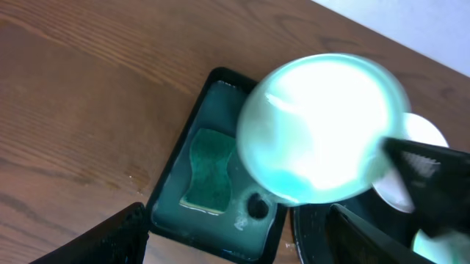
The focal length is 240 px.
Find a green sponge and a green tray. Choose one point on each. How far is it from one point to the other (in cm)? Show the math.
Green sponge: at (209, 169), depth ≈ 36.1 cm
Green tray: at (214, 75), depth ≈ 40.9 cm
Offset across the image ≈ 15.4 cm
Depth offset = 40.9 - 36.1 = 4.8 cm
Straight-line distance = √(offset across the image² + depth offset²) = √(15.4² + 4.8²) = 16.1 cm
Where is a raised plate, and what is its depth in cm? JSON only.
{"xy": [322, 136], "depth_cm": 26.9}
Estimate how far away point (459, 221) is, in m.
0.19
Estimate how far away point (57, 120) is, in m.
0.35
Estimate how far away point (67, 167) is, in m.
0.33
